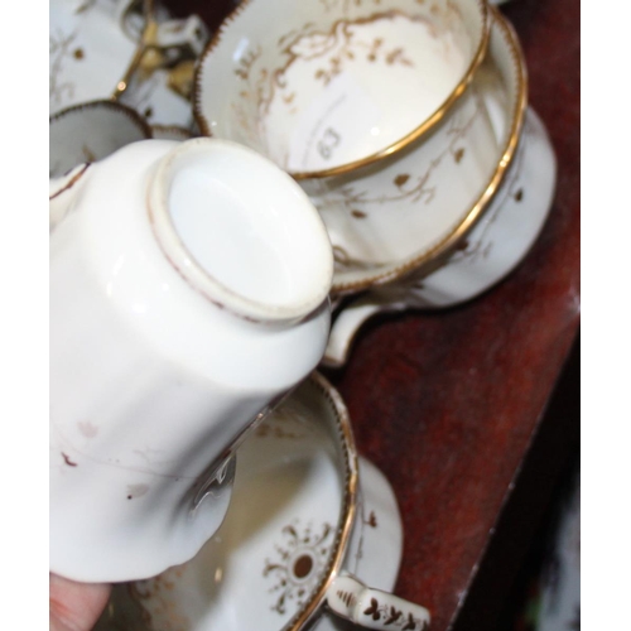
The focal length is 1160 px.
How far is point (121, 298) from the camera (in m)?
0.185
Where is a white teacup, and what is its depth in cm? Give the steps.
Location: (171, 342)
Edge pixels: (106, 581), (224, 141)
Apparent size = √((224 − 106)² + (581 − 141)²) = 456 px
True size ≈ 7.5 cm
Distance = focal length × true size ÷ apparent size = 1160 × 7.5 ÷ 456 = 19.1 cm
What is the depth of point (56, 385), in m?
0.190
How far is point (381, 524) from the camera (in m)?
0.271
